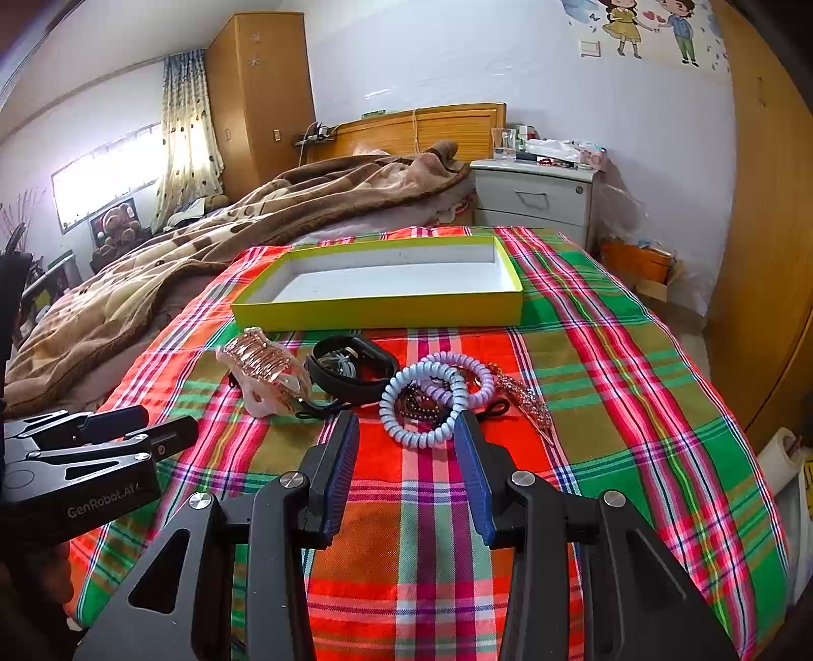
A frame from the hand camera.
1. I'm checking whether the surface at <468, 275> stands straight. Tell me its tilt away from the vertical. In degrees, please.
89°.
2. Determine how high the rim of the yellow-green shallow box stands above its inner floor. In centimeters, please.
3 centimetres.
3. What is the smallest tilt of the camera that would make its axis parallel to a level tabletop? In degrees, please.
34°.
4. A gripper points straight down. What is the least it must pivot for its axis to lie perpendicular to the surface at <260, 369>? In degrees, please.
11°.
